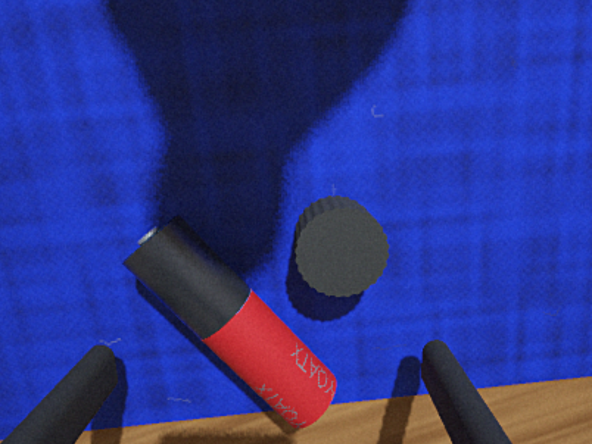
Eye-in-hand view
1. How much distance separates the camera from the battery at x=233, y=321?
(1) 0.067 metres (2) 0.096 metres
(2) 0.096 metres
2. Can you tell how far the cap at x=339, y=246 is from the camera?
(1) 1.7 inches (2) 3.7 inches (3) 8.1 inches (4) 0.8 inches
(2) 3.7 inches
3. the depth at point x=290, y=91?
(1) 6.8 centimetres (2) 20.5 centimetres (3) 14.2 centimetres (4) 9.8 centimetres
(4) 9.8 centimetres
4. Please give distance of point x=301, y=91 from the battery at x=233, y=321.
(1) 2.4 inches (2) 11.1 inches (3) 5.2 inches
(1) 2.4 inches
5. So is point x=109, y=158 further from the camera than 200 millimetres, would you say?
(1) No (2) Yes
(1) No
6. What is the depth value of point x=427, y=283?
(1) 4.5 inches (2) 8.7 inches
(1) 4.5 inches
